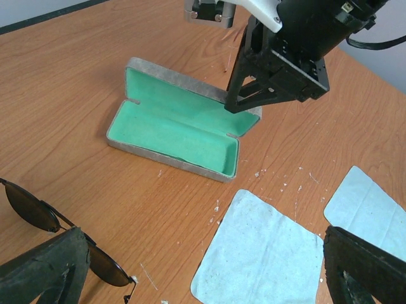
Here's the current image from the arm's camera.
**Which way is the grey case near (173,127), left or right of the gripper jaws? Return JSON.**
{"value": "left"}

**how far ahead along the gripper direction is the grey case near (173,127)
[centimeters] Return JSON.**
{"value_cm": 23.9}

